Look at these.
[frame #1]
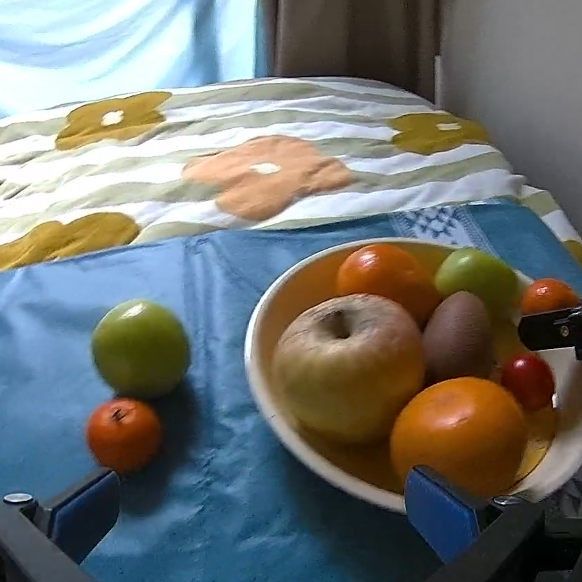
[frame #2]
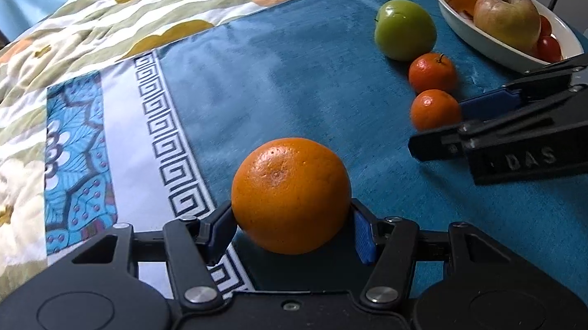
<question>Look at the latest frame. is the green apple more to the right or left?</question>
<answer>Right</answer>
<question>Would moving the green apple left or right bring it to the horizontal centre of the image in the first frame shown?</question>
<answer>Right</answer>
